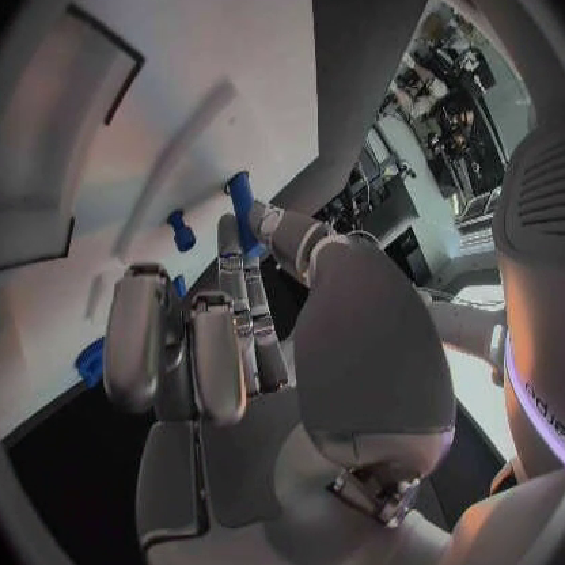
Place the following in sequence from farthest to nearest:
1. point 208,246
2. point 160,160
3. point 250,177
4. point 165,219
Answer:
point 208,246 → point 250,177 → point 165,219 → point 160,160

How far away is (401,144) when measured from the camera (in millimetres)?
2129

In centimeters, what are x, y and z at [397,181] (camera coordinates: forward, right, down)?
(119.8, 91.5, -65.7)

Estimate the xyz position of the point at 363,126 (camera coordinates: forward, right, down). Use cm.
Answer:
(21.4, 11.7, -18.5)

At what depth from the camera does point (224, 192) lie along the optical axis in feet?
0.436

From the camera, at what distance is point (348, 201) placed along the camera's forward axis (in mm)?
719

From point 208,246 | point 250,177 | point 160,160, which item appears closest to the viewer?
point 160,160

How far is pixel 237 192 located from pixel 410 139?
3304mm

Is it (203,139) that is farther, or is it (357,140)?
(357,140)

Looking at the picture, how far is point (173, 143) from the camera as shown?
7.3cm

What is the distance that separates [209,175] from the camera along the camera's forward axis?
4.11 inches

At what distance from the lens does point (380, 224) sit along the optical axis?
1.306 m

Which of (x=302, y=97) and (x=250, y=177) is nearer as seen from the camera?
(x=302, y=97)

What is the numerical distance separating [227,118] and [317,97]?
78mm

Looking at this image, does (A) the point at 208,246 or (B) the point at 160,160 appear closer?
(B) the point at 160,160

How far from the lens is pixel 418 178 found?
2.169 metres

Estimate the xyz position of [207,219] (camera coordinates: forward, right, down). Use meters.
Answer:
(0.147, -0.065, -0.044)

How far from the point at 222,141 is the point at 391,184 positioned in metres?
1.557

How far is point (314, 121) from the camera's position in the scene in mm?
139

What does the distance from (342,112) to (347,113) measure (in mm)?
11

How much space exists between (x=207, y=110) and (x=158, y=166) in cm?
3.5

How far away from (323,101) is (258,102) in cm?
7.2

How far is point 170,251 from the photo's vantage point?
14.0 cm
